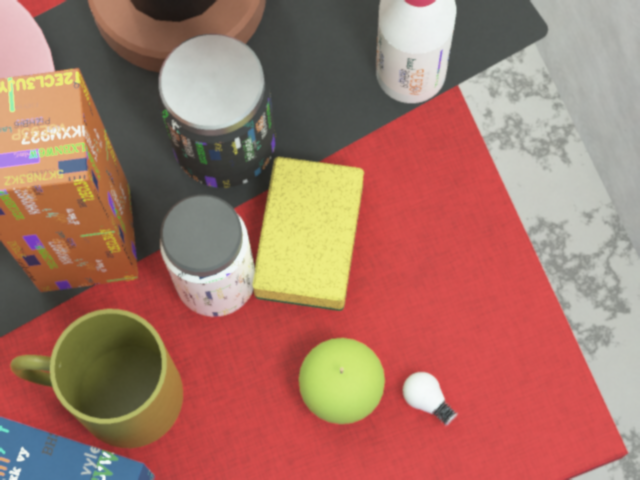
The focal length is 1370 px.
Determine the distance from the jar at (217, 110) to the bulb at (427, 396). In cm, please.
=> 25.1 cm
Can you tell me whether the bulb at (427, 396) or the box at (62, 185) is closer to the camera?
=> The box
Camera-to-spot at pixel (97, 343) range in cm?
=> 98.3 cm
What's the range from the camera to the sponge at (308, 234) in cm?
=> 100.9 cm
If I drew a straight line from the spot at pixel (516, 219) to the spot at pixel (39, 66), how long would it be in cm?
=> 38.9 cm
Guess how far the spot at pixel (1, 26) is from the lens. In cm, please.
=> 108.8 cm
